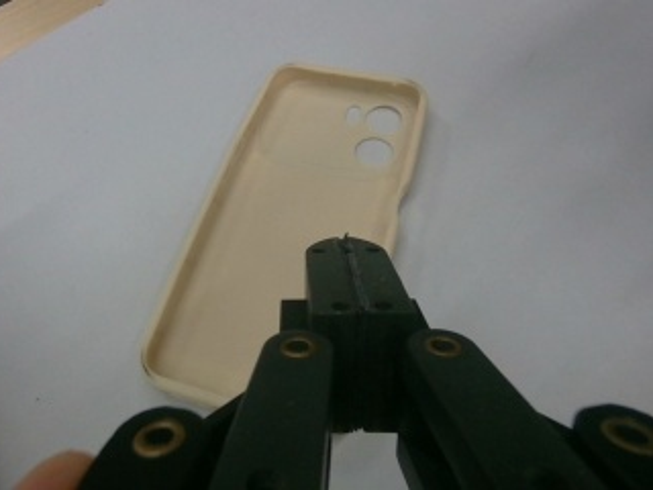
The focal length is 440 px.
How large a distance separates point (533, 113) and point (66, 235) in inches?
9.12

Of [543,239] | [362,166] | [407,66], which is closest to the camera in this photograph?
[543,239]

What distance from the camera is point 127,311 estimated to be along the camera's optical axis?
0.18m

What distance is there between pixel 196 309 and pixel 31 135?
14.4 centimetres

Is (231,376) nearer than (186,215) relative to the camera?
Yes

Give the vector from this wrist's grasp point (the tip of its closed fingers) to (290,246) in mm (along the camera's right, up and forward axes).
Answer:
(-20, 7, 77)

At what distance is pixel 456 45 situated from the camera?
247mm

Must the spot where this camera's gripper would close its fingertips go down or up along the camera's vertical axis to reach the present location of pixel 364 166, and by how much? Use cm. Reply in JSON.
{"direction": "up", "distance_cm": 4.5}

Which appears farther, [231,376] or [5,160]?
[5,160]

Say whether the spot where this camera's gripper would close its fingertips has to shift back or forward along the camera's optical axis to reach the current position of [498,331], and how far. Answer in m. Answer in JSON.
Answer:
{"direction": "forward", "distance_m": 0.058}

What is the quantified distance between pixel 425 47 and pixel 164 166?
156 millimetres

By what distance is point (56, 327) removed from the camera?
0.579ft

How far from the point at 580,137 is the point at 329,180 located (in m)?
0.12

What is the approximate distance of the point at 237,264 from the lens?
0.615ft

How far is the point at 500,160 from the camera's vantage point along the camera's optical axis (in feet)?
0.69

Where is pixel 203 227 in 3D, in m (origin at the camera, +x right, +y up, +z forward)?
(-0.054, 0.008, 0.190)

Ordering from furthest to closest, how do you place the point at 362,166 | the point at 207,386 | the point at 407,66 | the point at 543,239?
the point at 407,66, the point at 362,166, the point at 543,239, the point at 207,386

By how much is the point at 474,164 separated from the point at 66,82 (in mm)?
229

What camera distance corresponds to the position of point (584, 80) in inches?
9.11

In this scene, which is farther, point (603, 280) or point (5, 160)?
point (5, 160)

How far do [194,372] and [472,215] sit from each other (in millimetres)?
133

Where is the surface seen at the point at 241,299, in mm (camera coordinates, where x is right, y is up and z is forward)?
(-35, -22, 180)

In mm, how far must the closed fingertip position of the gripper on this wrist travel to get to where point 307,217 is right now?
87

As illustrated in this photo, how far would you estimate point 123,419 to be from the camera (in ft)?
0.52

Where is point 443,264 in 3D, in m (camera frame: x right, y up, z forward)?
(0.048, -0.008, 0.186)

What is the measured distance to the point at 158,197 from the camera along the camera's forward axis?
0.678ft

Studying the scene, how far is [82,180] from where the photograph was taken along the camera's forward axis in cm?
21.2
